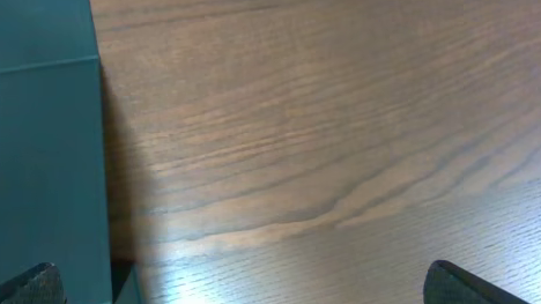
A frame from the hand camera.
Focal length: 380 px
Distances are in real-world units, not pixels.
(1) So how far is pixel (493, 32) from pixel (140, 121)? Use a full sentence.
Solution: Pixel (140, 121) lies at a distance from pixel (493, 32) of about 12.3 inches.
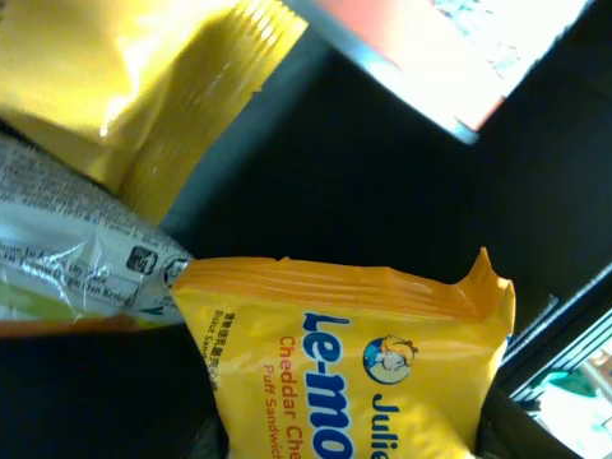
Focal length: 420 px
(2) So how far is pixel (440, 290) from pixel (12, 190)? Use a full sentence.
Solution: Pixel (12, 190) lies at a distance from pixel (440, 290) of about 3.3 inches.
